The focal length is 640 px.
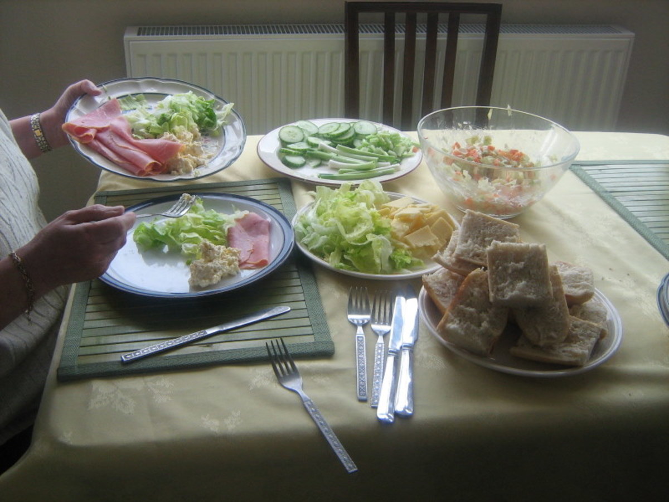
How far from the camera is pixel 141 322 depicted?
1062mm

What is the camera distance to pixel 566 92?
2.94 m

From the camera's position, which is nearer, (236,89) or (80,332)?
(80,332)

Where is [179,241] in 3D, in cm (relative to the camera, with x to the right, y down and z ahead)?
(-31, -2, 126)

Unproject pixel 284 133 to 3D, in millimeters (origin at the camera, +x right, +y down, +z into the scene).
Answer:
(-136, -321, 1733)

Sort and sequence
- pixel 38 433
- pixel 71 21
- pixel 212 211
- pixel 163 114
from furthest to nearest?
pixel 71 21, pixel 163 114, pixel 212 211, pixel 38 433

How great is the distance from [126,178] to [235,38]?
3.97ft

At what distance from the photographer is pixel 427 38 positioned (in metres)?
2.32

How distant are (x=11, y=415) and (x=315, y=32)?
201cm

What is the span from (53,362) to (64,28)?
2065 millimetres

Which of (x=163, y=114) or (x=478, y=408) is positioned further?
(x=163, y=114)

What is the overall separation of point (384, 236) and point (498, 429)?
0.46 metres

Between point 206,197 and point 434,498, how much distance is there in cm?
83

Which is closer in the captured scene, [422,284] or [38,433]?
[38,433]

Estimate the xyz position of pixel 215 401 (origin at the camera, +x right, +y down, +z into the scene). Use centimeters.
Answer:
(-17, 21, 91)

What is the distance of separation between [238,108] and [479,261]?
197 cm

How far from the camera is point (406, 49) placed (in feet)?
7.70

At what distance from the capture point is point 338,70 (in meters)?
2.75

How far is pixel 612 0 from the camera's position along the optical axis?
9.46 feet

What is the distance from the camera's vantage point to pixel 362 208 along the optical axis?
1285mm

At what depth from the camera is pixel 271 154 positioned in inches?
65.4

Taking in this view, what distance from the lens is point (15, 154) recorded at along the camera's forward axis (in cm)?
137

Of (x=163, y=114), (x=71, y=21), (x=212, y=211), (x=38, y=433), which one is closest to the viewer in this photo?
(x=38, y=433)
